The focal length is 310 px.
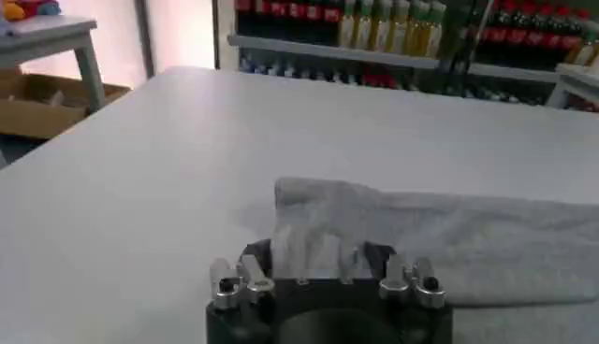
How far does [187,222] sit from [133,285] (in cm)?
6.4

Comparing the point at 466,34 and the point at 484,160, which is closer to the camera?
the point at 484,160

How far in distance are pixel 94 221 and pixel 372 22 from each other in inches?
50.40

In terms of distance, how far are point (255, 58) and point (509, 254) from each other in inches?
58.54

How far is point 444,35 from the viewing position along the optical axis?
1260 mm

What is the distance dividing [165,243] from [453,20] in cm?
136.8

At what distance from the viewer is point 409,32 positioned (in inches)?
49.17

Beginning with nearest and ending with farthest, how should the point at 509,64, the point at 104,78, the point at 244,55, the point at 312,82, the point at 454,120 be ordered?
the point at 454,120, the point at 312,82, the point at 509,64, the point at 244,55, the point at 104,78

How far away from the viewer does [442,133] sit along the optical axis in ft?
1.508

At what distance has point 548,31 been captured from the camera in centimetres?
123.0

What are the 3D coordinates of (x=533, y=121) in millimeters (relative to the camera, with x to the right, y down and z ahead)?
(419, -99, 550)

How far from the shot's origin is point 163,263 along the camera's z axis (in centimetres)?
21.3

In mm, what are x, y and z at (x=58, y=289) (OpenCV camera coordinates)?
(-149, 70, 188)

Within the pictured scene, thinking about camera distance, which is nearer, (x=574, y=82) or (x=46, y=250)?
(x=46, y=250)

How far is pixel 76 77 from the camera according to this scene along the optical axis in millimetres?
2050

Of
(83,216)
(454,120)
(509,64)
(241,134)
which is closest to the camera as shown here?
(83,216)

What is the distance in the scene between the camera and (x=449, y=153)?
0.405 meters

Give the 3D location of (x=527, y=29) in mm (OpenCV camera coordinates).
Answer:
(910, -588, 1228)

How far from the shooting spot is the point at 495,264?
9.08 inches

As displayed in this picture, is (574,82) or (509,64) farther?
(509,64)

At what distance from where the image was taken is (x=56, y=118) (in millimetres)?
1648

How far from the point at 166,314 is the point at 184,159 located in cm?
18.1

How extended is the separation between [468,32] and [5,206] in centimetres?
135.3
